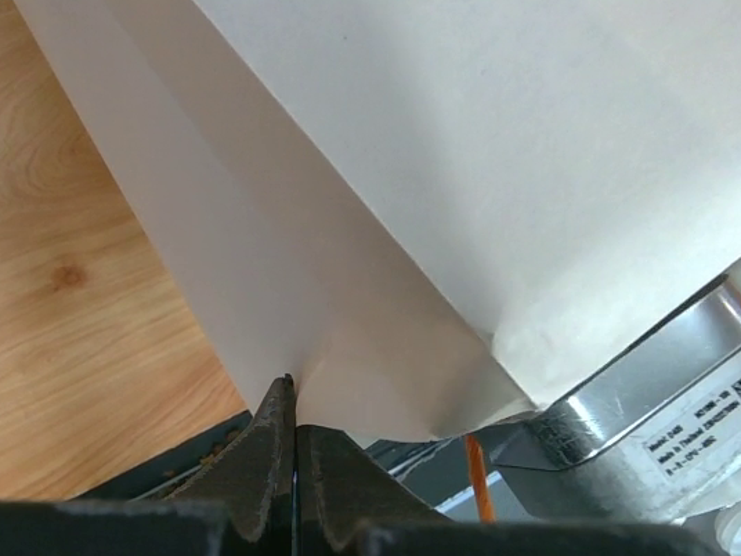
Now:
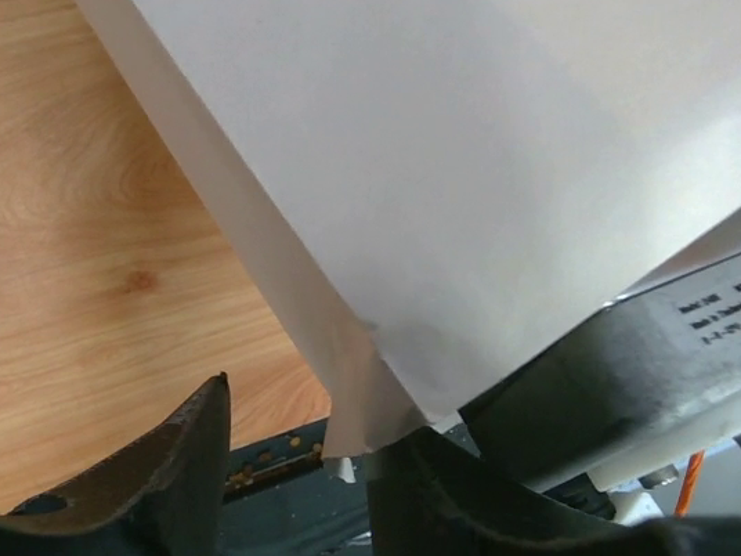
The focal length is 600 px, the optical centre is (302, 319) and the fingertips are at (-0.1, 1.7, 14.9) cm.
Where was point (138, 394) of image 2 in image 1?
[89, 393]
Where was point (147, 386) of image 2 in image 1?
[96, 384]
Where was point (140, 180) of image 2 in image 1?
[49, 169]
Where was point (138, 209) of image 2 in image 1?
[52, 200]
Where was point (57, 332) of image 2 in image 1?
out of view
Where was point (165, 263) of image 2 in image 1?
[91, 254]
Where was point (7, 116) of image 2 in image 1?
out of view
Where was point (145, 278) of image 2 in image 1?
[73, 273]
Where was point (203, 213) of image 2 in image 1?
[120, 196]
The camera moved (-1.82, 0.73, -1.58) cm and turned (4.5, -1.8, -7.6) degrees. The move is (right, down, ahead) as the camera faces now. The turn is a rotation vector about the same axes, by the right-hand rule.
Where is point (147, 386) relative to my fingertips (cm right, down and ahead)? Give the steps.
In image 1: (96, 384)
Lens distortion: small
Corrected for the turn = (96, 384) rotated by (-4.5, 1.8, 7.6) degrees = (105, 404)
Shift in x = 105 − 147 = -42 px
Pixels from centre = 105 − 302 = -197 px
Depth = (focal length × move right − pixels from centre × move ahead) / shift = (600 × (-1.82) − (-197) × (-1.58)) / (-42) = (-1092 − 311.26) / (-42) = -1403.26 / (-42) = 33.4 cm
Right of the camera = (x − centre x) × depth / focal length = (147 − 302) × 33.4 / 600 = -8.6 cm
Down from the camera = (y − centre y) × depth / focal length = (386 − 319) × 33.4 / 600 = 3.7 cm
From the fingertips = (right, down, depth) − fingertips = (-8.6, 3.7, 33.4) − (-0.1, 1.7, 14.9) = (-8.5, 2.0, 18.5) cm
If I closed now, would that point be between the fingertips? no
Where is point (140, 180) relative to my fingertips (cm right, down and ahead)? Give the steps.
In image 1: (49, 169)
Lens distortion: small
Corrected for the turn = (49, 169) rotated by (-4.5, 1.8, 7.6) degrees = (93, 190)
Shift in x = 93 − 140 = -47 px
Pixels from centre = 93 − 302 = -209 px
Depth = (focal length × move right − pixels from centre × move ahead) / shift = (600 × (-1.82) − (-209) × (-1.58)) / (-47) = (-1092 − 330.22) / (-47) = -1422.22 / (-47) = 30.3 cm
Right of the camera = (x − centre x) × depth / focal length = (140 − 302) × 30.3 / 600 = -8.2 cm
Down from the camera = (y − centre y) × depth / focal length = (180 − 319) × 30.3 / 600 = -7.0 cm
From the fingertips = (right, down, depth) − fingertips = (-8.2, -7.0, 30.3) − (-0.1, 1.7, 14.9) = (-8.1, -8.7, 15.4) cm
If I closed now, would that point be between the fingertips? no
